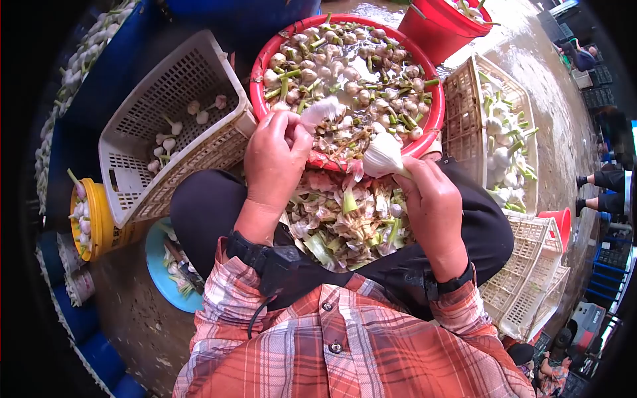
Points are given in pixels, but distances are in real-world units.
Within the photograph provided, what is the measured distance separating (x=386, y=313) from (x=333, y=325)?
0.222 ft

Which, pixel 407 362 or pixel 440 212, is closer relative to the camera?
pixel 407 362

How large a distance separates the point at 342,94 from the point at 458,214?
473 mm

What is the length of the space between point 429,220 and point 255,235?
0.202 meters

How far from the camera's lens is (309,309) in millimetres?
265

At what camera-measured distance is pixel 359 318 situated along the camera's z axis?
0.745 feet

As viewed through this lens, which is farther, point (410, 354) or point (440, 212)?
point (440, 212)

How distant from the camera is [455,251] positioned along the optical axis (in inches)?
8.79

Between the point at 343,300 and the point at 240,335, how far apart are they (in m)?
0.155

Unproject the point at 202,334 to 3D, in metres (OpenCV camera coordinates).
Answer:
(-0.172, 0.171, 0.179)

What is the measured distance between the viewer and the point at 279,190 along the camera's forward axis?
0.227 m

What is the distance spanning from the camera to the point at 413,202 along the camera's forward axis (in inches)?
9.83

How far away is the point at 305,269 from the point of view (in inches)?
14.53

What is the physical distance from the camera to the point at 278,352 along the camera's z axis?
0.533 feet

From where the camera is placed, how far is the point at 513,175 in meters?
0.442

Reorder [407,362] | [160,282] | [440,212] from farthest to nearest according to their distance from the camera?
[160,282] > [440,212] > [407,362]

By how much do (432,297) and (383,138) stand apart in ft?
0.741

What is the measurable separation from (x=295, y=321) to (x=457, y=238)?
0.236 metres

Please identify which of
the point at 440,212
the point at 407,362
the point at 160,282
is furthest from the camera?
the point at 160,282

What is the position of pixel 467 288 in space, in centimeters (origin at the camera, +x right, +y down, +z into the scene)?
(18.0, 11.9, 21.7)

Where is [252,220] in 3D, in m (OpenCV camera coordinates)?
(-0.096, 0.022, 0.223)

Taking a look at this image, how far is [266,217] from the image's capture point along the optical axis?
0.740ft
